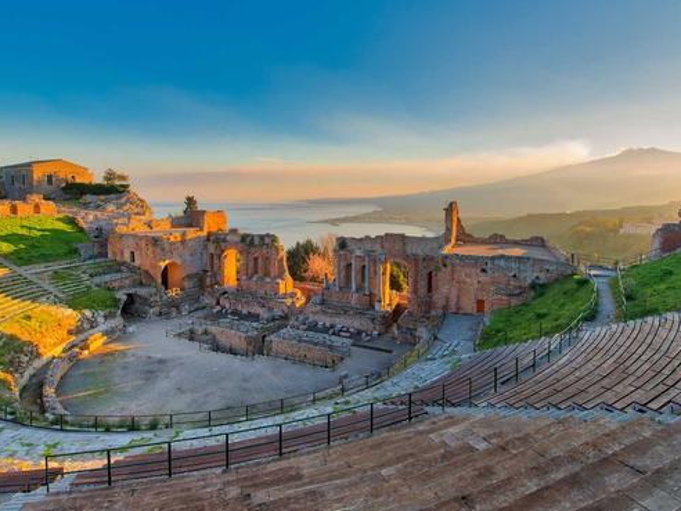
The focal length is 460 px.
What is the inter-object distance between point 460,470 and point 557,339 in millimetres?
10330

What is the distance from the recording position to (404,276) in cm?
4557

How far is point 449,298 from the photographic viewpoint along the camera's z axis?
87.0 ft

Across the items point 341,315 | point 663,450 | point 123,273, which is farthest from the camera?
point 123,273

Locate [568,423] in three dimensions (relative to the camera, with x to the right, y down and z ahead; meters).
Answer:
(3.83, 2.82, 7.72)

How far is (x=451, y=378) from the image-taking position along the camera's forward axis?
1447 centimetres

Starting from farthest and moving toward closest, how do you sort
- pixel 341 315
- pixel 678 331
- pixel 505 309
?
pixel 341 315 → pixel 505 309 → pixel 678 331

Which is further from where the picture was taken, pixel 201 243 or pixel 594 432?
pixel 201 243

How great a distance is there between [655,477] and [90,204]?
5389cm

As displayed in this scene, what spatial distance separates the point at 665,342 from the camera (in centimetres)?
1135

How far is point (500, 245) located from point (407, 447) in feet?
86.8

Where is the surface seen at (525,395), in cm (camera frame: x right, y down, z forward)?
(418, 317, 1039)

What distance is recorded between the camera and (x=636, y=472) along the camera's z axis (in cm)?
559

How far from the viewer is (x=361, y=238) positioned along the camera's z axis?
99.0ft

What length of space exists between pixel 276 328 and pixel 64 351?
37.2 ft

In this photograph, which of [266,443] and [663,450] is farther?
[266,443]

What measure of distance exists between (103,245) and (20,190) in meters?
22.3

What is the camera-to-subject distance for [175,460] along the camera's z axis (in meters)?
8.44

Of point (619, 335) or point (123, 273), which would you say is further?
point (123, 273)

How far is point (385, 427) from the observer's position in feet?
30.3

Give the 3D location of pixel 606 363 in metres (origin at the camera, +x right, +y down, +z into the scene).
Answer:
(6.53, 2.65, 11.23)

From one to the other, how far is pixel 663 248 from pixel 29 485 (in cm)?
3315

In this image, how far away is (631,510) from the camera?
4779 mm
